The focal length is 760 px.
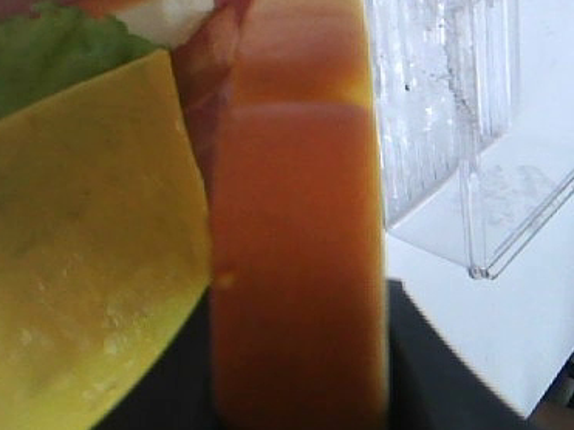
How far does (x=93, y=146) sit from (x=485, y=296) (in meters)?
0.32

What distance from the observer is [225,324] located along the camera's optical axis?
8.2 cm

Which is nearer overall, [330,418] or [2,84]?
[330,418]

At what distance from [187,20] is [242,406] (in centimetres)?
13.1

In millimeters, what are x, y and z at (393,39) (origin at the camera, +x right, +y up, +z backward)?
(41, 67, -285)

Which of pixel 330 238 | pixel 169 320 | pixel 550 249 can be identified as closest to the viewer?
pixel 330 238

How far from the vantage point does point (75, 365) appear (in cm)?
17.2

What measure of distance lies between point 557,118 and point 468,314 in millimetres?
116

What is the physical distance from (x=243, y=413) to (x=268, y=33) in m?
0.05

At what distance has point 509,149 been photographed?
38.9cm

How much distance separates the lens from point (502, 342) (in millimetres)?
465

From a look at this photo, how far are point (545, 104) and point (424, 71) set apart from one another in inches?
6.54

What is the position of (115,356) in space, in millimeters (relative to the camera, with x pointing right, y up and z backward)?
(-39, -32, -179)

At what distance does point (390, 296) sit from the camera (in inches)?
4.38

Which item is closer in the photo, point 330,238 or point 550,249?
point 330,238

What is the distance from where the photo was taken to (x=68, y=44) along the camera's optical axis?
0.535 feet

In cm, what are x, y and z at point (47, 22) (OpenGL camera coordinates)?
(-5.1, 4.1, -16.1)

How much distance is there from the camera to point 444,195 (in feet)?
0.98

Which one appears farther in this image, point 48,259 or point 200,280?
point 200,280

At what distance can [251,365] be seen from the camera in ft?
0.27

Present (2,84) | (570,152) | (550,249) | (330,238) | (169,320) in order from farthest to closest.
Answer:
(550,249) > (570,152) > (169,320) > (2,84) > (330,238)

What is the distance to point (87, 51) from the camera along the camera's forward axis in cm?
16.6

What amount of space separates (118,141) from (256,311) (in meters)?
0.10
